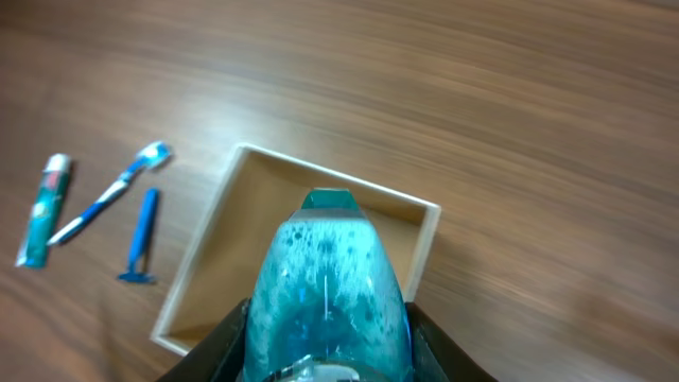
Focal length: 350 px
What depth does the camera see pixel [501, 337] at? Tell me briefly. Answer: Estimated at 34.1 centimeters.
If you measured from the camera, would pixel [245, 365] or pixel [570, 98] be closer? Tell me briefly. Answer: Should be pixel [245, 365].
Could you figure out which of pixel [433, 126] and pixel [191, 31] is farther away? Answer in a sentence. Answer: It's pixel [191, 31].
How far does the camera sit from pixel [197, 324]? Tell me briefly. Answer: Close to 34.3 centimeters.
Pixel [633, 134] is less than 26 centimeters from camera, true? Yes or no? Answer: no
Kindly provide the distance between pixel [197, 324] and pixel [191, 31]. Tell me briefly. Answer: Approximately 39.9 centimeters.
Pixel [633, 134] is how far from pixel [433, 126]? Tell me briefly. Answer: Looks like 21.5 centimeters.
